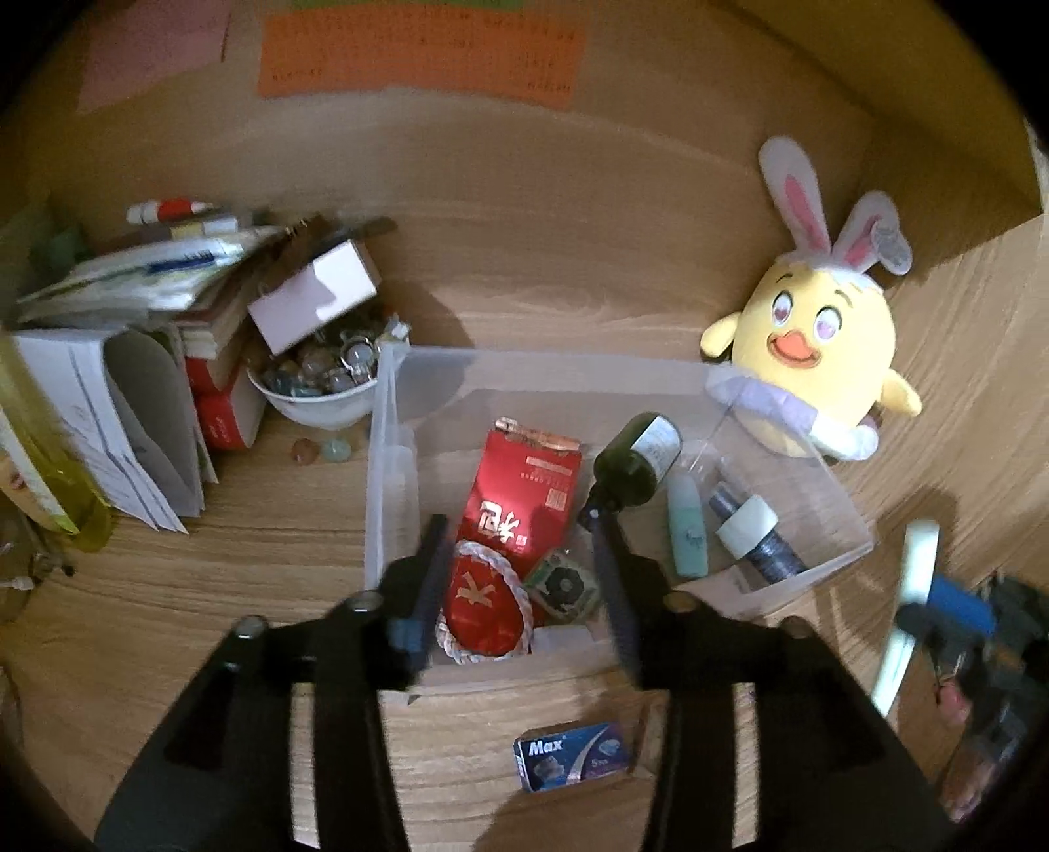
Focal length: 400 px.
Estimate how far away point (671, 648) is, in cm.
6.5
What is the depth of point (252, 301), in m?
0.18
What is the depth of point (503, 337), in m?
0.33
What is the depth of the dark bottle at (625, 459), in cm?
23.6
